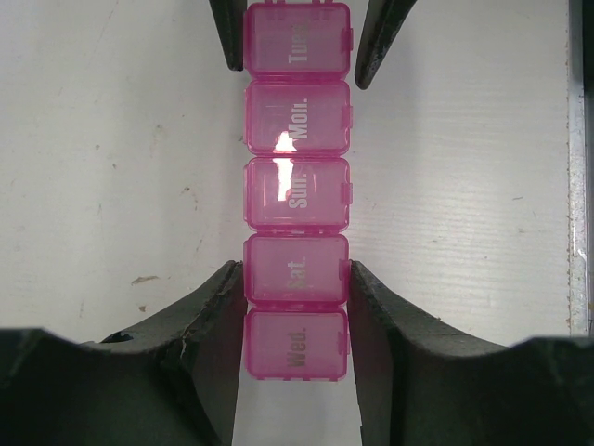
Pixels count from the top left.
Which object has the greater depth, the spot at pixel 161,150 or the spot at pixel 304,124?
Probably the spot at pixel 161,150.

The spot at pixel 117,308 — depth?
206 millimeters.

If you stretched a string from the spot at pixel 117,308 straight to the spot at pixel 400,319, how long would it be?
Just about 176 millimeters.

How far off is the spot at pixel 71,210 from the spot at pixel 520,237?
Looks like 256 millimeters.

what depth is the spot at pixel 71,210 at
Somewhere near 215 millimeters.

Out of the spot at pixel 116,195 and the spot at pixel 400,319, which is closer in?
Closer: the spot at pixel 400,319

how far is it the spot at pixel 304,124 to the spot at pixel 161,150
Just about 115 millimeters.

